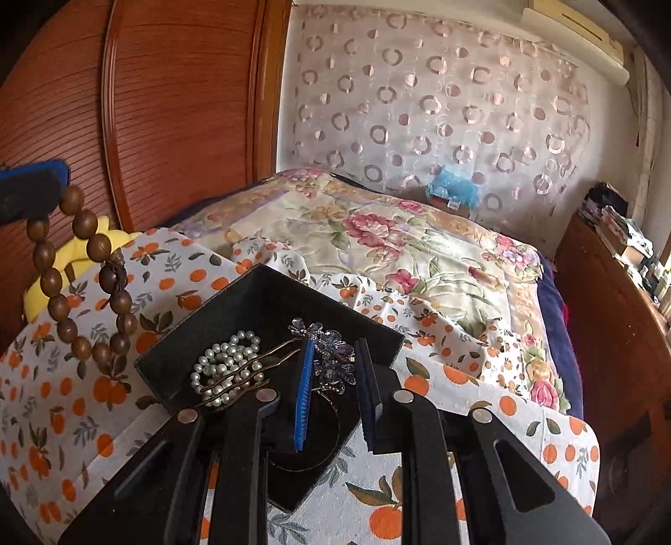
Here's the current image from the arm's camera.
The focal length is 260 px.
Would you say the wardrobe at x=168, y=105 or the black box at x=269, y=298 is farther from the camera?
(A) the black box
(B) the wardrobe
(B) the wardrobe
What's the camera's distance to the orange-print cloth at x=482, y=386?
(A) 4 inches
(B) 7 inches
(B) 7 inches
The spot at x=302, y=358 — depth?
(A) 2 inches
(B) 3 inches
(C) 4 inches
(C) 4 inches
